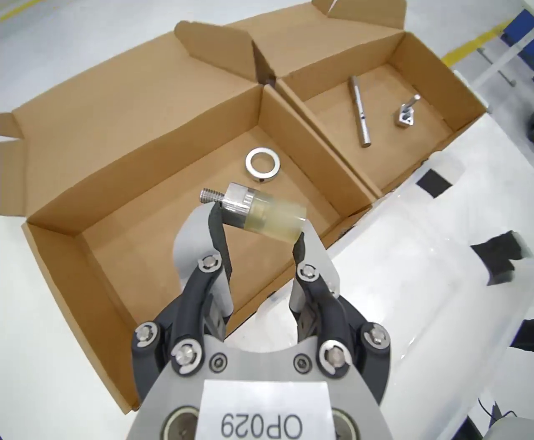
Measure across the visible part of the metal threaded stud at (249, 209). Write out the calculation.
Actual span ~ 6.8 cm
Endpoints: (200, 193), (302, 227)
Span in the image = sqrt((302 - 200)**2 + (227 - 193)**2) = 108 px
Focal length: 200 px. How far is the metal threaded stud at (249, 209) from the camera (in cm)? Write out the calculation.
Depth = focal length * actual span / span in the image = 200 * 6.8 / 108 = 12.6 cm
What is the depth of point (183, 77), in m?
0.298
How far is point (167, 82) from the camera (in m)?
0.296
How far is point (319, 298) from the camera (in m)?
0.078
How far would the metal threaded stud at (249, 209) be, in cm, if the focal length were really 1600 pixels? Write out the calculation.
Depth = focal length * actual span / span in the image = 1600 * 6.8 / 108 = 100.7 cm
